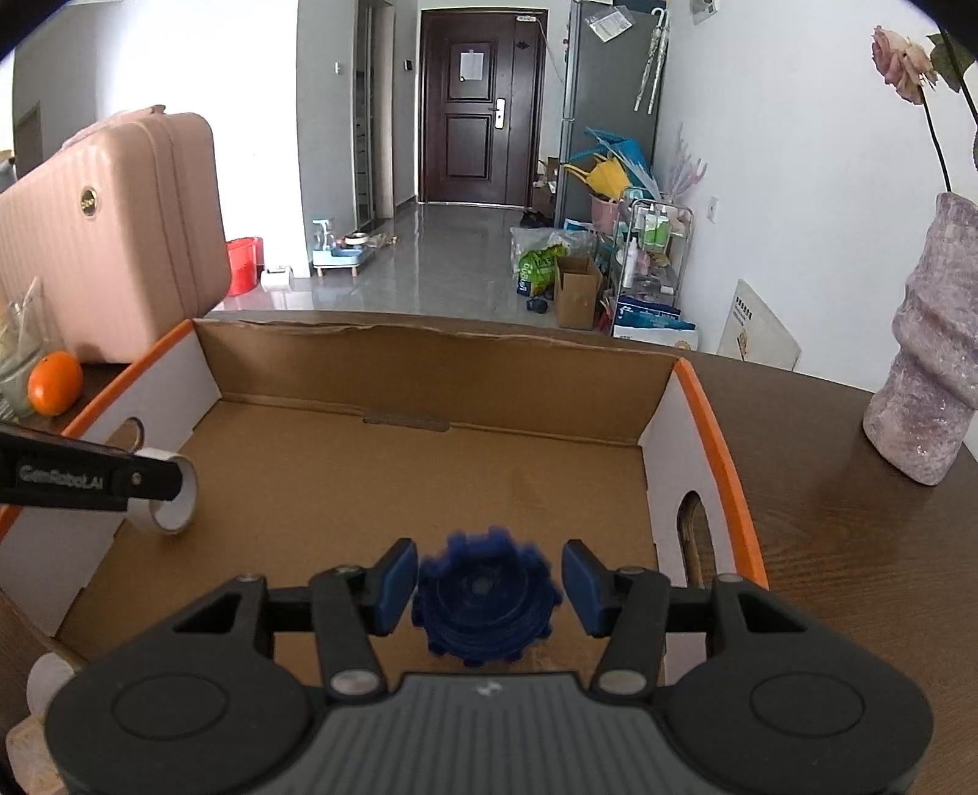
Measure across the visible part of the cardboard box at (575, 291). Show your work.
True size ≈ 19.7 cm
Endpoints: (554, 290), (597, 294)
Apparent size = √((597 - 554)² + (294 - 290)²) = 43 px
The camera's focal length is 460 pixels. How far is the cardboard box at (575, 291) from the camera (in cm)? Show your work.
Distance from the camera = focal length × true size / apparent size = 460 × 19.7 / 43 = 210.7 cm
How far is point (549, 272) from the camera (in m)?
2.211
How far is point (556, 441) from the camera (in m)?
0.286
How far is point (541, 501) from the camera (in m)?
0.248
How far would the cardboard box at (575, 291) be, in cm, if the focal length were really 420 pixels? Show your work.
Distance from the camera = focal length × true size / apparent size = 420 × 19.7 / 43 = 192.4 cm
